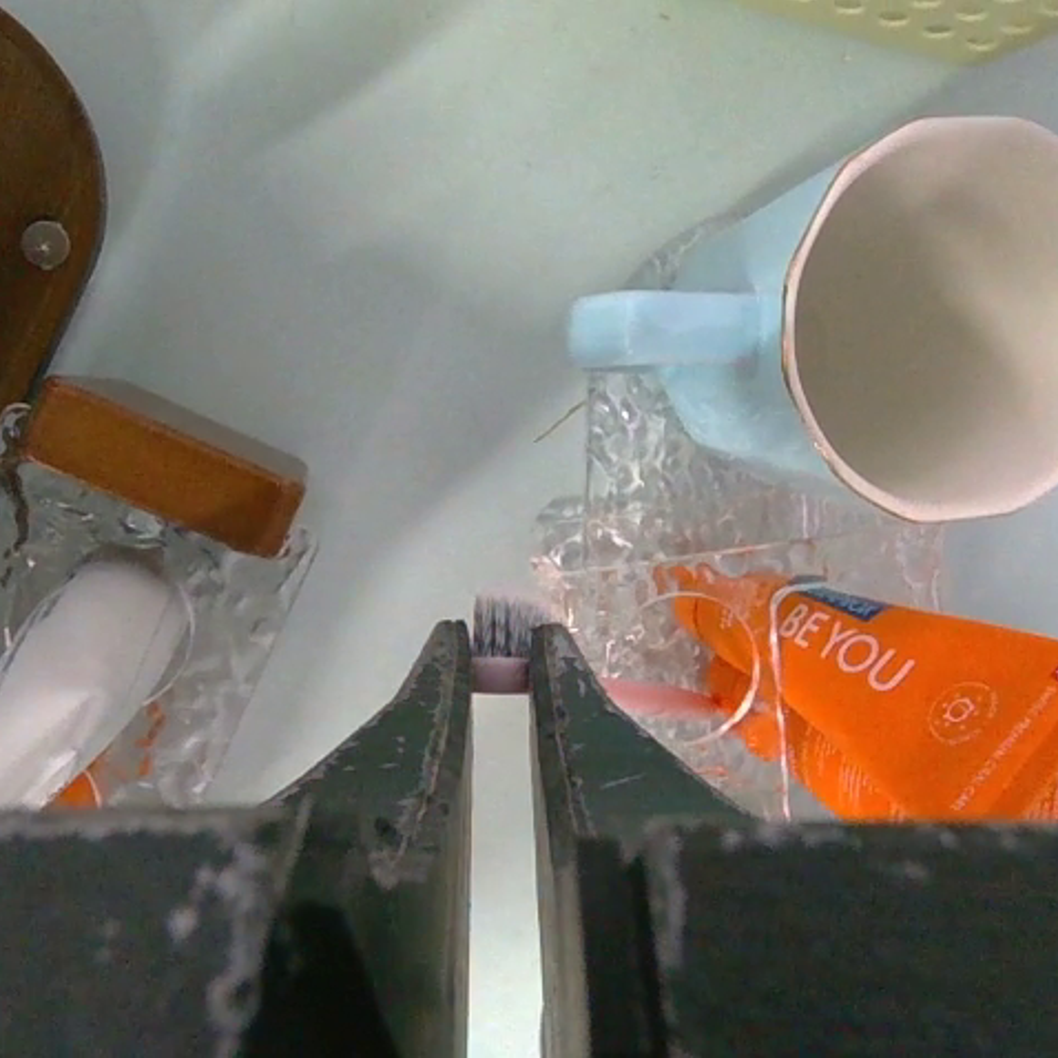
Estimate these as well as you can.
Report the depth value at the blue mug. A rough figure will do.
about 256 mm
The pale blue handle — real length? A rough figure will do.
about 39 mm
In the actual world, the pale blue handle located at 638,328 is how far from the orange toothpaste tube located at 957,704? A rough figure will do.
about 104 mm
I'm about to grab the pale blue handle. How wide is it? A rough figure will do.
about 14 mm
